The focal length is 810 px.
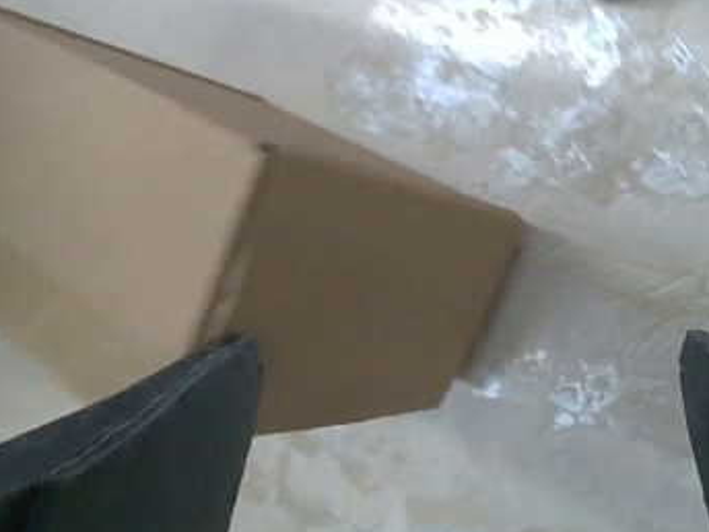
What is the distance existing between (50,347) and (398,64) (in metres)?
0.138

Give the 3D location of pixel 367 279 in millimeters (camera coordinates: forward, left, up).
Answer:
(182, -3, -3)

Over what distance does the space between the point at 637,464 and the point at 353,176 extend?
0.125m

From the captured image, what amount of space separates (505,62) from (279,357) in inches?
4.82

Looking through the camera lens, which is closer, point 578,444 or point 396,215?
point 396,215

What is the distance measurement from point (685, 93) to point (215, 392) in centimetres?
15.3

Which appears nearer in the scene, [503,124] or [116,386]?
[116,386]

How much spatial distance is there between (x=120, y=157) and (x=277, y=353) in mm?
49

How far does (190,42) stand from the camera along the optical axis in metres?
0.302

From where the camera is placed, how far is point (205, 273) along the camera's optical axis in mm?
150

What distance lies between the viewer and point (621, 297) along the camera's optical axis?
0.224 meters

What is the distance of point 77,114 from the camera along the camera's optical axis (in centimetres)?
17.4

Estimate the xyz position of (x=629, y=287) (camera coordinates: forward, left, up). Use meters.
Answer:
(0.222, -0.078, -0.006)

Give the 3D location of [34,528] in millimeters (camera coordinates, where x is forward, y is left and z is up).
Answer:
(83, 30, -25)

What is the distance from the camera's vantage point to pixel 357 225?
171 mm

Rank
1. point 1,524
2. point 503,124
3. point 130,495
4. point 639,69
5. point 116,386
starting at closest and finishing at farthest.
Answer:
point 1,524
point 130,495
point 116,386
point 639,69
point 503,124

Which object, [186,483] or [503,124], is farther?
[503,124]

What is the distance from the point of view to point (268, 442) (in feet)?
0.947

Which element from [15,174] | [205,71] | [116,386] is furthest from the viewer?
[205,71]

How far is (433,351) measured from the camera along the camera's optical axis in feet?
0.727

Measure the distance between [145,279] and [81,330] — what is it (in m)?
0.021

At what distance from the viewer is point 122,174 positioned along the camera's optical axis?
0.539 ft

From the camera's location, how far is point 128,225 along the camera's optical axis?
0.162m
